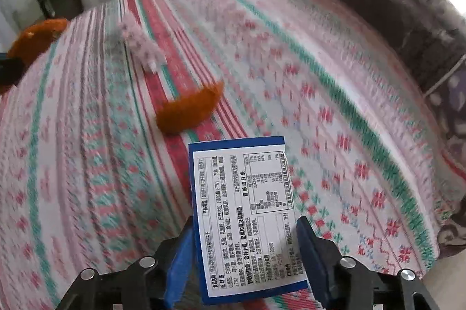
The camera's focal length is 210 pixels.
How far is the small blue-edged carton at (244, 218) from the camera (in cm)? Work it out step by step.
Physical size ~ 5.6 cm
Edges: (194, 224), (294, 213)
Apparent size = sqrt((294 - 194)**2 + (224 - 213)**2) = 101 px
Depth = focal length * physical size / apparent size = 210 * 5.6 / 101 = 11.6 cm
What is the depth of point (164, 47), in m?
0.203
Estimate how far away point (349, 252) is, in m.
0.140
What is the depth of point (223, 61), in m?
0.196
